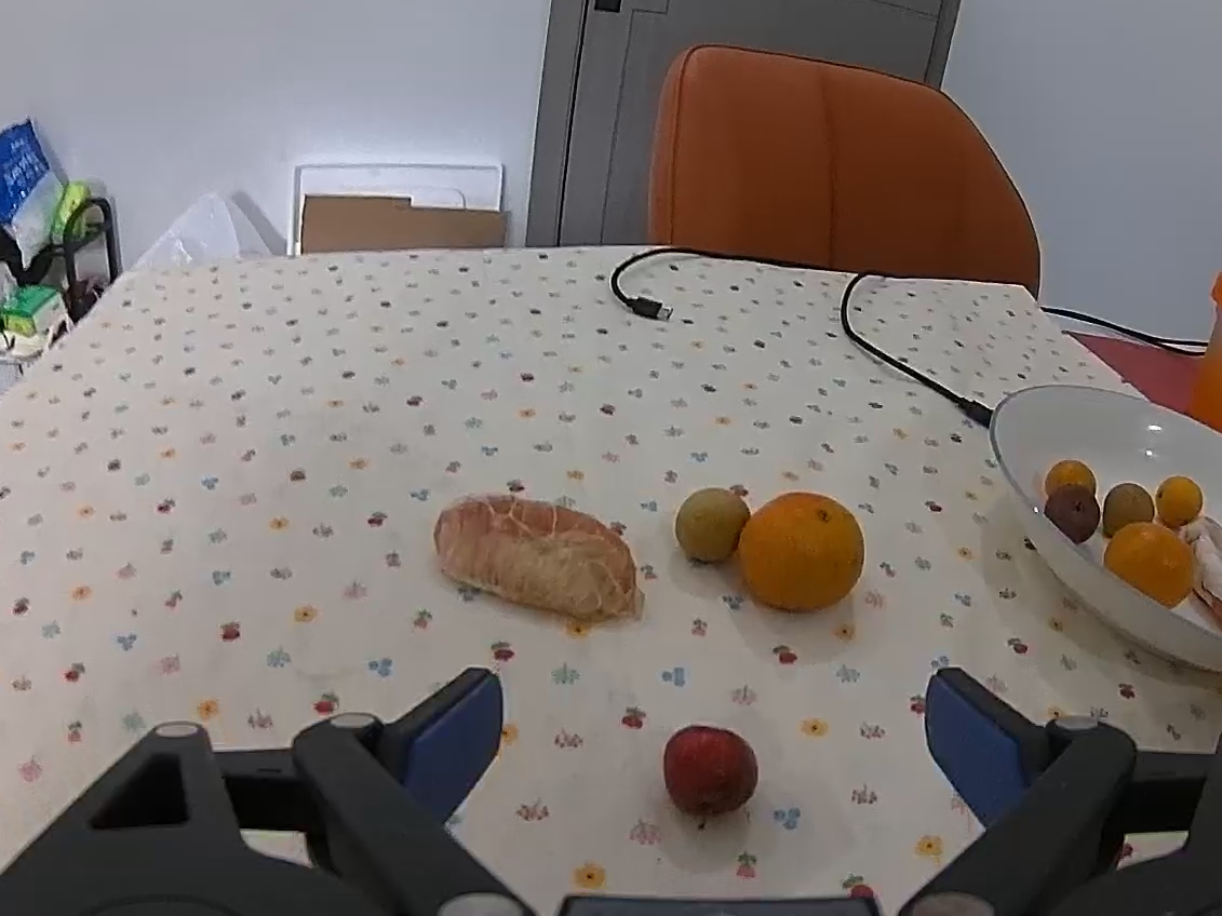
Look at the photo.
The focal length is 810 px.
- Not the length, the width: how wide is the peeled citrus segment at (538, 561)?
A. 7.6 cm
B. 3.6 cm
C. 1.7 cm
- B
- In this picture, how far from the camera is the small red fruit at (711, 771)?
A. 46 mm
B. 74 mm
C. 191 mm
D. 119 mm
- C
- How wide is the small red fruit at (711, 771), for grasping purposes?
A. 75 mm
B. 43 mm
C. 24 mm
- C
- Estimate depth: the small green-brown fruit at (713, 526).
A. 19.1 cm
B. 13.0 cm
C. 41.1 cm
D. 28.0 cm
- D
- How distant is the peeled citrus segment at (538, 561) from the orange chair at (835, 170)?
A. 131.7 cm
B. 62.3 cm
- B
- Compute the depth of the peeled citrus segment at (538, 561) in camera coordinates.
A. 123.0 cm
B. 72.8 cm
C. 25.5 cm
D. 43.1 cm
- C
